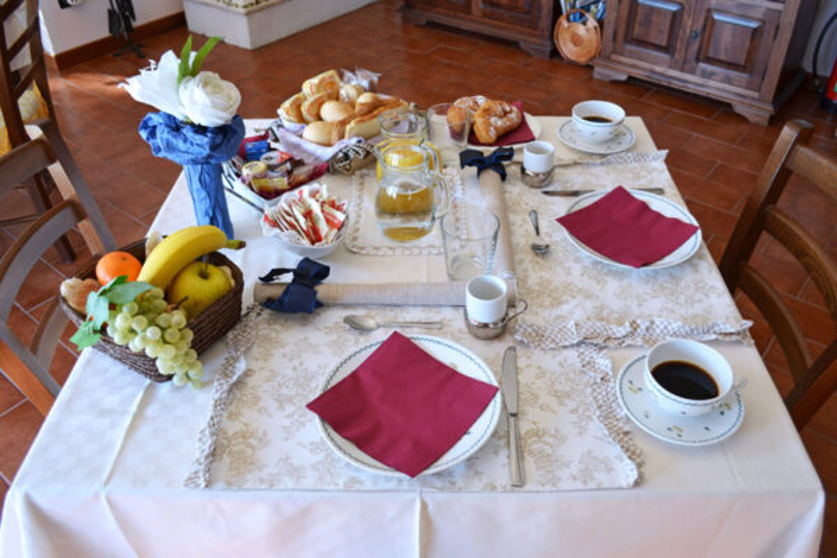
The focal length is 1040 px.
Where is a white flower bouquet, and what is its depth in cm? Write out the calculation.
Position in the image: (191, 124)
Endpoints: (170, 50), (229, 237)
Span in the image = √((229 - 170)² + (237 - 50)²) = 196 px
Physical span ≈ 27.3 cm
Distance = focal length · physical span / span in the image = 1040 · 27.3 / 196 = 144.9 cm
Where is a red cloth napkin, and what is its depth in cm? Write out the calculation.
Position in the image: (403, 406)
Endpoints: (307, 406), (493, 398)
Span in the image = √((493 - 307)² + (406 - 398)²) = 186 px
Physical span ≈ 23.0 cm
Distance = focal length · physical span / span in the image = 1040 · 23.0 / 186 = 128.6 cm
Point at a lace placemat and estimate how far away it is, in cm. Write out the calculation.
Position in the image: (307, 458)
Endpoints: (215, 408), (634, 462)
Span in the image = √((634 - 215)² + (462 - 408)²) = 422 px
Physical span ≈ 51.4 cm
Distance = focal length · physical span / span in the image = 1040 · 51.4 / 422 = 126.7 cm
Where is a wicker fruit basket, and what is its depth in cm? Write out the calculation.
Position in the image: (198, 324)
Endpoints: (73, 322), (240, 306)
Span in the image = √((240 - 73)² + (322 - 306)²) = 168 px
Physical span ≈ 21.9 cm
Distance = focal length · physical span / span in the image = 1040 · 21.9 / 168 = 135.6 cm
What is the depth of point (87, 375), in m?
1.344
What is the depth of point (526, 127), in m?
1.845
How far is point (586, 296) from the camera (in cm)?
146.1
